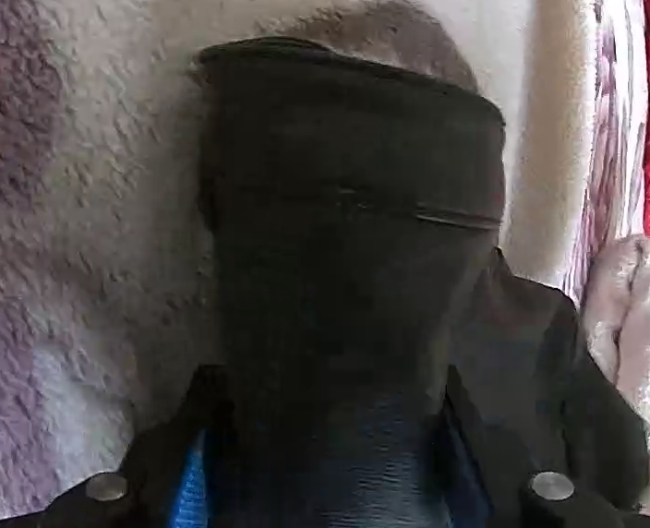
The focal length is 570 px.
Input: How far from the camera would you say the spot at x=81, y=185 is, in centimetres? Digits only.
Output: 9.7
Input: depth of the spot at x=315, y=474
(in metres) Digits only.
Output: 0.104
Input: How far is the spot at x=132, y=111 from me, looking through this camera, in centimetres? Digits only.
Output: 10.3
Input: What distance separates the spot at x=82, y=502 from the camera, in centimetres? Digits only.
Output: 7.6
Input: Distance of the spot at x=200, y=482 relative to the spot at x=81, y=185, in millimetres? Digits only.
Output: 58
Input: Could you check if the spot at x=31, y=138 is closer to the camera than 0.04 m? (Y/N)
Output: N
